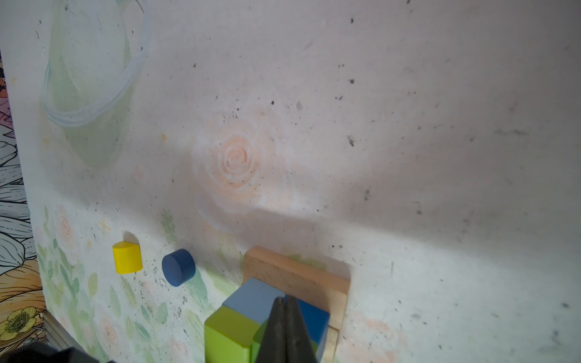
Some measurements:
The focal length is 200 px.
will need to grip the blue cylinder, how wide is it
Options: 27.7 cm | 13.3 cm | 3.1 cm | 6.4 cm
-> 3.1 cm
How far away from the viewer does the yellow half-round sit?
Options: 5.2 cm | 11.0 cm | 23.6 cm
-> 23.6 cm
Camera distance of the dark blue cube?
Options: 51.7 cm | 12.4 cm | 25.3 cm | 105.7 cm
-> 12.4 cm
